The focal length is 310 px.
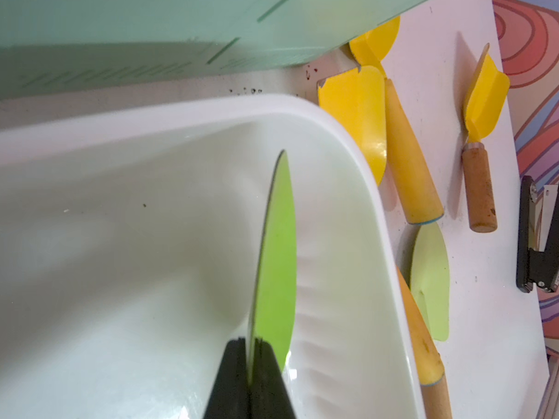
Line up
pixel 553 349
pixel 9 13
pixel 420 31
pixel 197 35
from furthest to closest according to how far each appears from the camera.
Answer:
1. pixel 553 349
2. pixel 420 31
3. pixel 197 35
4. pixel 9 13

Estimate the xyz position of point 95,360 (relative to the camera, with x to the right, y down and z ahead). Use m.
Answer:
(-0.070, 0.053, 0.114)

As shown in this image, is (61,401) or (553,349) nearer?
(61,401)

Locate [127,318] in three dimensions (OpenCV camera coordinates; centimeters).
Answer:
(-6.1, 4.1, 12.2)

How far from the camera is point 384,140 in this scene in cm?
22.4

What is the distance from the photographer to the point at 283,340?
0.377 ft

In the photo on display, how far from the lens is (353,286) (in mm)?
143

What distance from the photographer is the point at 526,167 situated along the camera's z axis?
0.542m

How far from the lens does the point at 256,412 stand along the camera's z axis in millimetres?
70

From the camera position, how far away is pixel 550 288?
448 mm

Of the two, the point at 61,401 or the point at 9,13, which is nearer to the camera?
the point at 9,13

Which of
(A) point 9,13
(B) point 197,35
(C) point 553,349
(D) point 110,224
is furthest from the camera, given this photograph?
(C) point 553,349

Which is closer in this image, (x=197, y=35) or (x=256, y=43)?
(x=197, y=35)

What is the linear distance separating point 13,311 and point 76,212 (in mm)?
36

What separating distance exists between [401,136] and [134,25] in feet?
0.670

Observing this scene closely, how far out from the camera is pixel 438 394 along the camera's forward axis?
10.22 inches

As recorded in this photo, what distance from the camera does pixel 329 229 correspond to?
13.9 centimetres

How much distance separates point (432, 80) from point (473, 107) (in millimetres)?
69

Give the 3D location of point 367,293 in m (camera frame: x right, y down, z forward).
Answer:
(0.036, 0.033, 0.139)

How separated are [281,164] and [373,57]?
7.29 inches

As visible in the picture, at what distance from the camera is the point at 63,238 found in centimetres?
10.5

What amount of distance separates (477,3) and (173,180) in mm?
463

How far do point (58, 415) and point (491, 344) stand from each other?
43.6 cm
